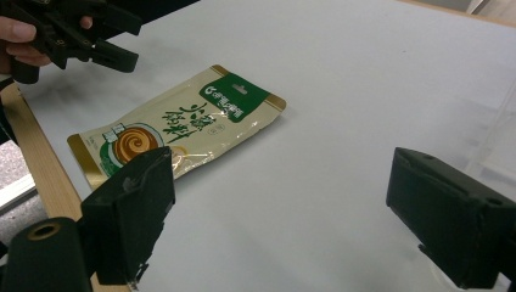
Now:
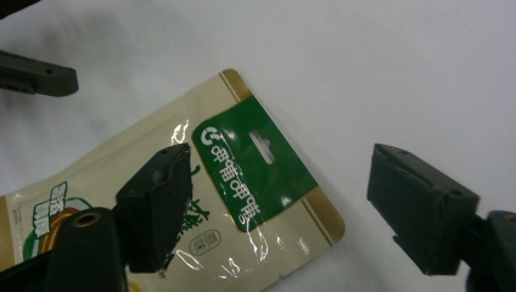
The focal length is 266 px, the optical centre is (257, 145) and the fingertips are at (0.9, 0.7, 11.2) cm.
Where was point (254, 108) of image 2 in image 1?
[233, 77]
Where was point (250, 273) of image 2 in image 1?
[243, 134]
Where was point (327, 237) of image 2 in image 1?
[279, 109]
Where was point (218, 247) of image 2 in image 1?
[224, 130]
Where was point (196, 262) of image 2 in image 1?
[214, 136]
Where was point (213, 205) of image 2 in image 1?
[218, 115]
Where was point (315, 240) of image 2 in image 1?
[273, 112]
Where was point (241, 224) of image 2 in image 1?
[234, 119]
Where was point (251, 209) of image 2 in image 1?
[239, 112]
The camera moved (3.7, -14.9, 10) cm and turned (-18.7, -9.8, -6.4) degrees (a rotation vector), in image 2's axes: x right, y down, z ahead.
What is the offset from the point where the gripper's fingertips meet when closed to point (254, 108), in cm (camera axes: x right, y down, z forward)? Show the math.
Match in image 1: (233, 77)
Lens distortion: small
Without the rotation = (233, 77) rotated by (18.7, 9.8, 6.4) degrees = (293, -28)
Shift in y = -28 - 108 = -136 px
Pixels from centre = -28 - 145 = -173 px
Depth = (focal length × move down - pixels from centre × move ahead) / shift = (266 × (-14.9) - (-173) × 10) / (-136) = (-3963.4 - (-1730)) / (-136) = -2233.4 / (-136) = 16.4 cm
Right of the camera = (x - centre x) × depth / focal length = (254 - 257) × 16.4 / 266 = -0.2 cm
Down from the camera = (y - centre y) × depth / focal length = (108 - 145) × 16.4 / 266 = -2.3 cm
Offset = (right, down, depth) - fingertips = (-0.2, -2.3, 16.4) - (0.9, 0.7, 11.2) = (-1.1, -3.0, 5.2) cm
If I closed now, would that point be between the fingertips? no
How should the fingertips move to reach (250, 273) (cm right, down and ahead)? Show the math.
Match in image 1: (243, 134)
Lens distortion: small
Without the rotation = (243, 134) rotated by (18.7, 9.8, 6.4) degrees = (296, 43)
Shift in y = 43 - 273 = -230 px
Pixels from centre = 43 - 145 = -102 px
Depth = (focal length × move down - pixels from centre × move ahead) / shift = (266 × (-14.9) - (-102) × 10) / (-230) = (-3963.4 - (-1020)) / (-230) = -2943.4 / (-230) = 12.8 cm
Right of the camera = (x - centre x) × depth / focal length = (250 - 257) × 12.8 / 266 = -0.3 cm
Down from the camera = (y - centre y) × depth / focal length = (273 - 145) × 12.8 / 266 = 6.2 cm
Offset = (right, down, depth) - fingertips = (-0.3, 6.2, 12.8) - (0.9, 0.7, 11.2) = (-1.2, 5.5, 1.6) cm
If I closed now, would that point be between the fingertips? no
